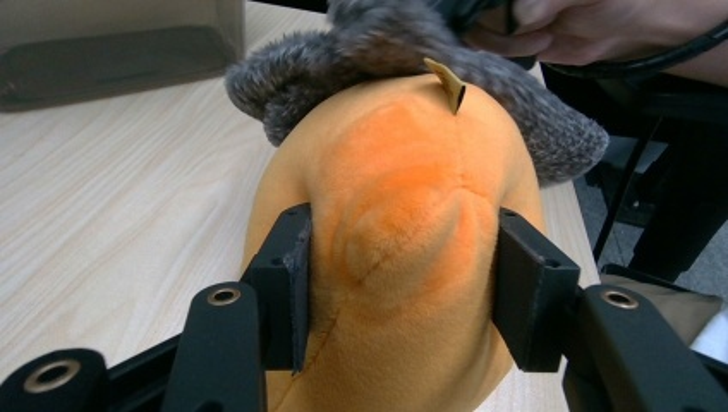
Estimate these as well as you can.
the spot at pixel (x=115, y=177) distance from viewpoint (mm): 234
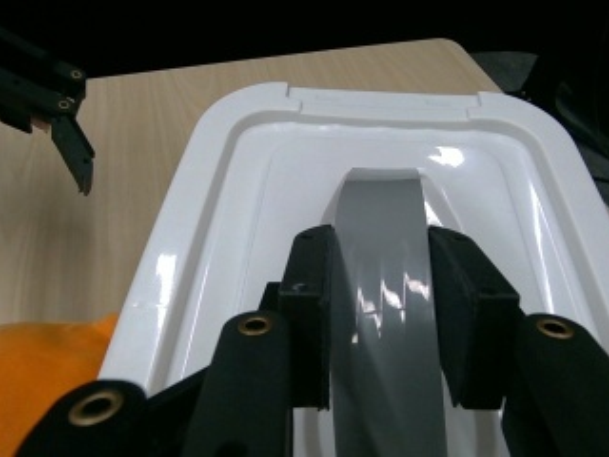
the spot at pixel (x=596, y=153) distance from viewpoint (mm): 1464
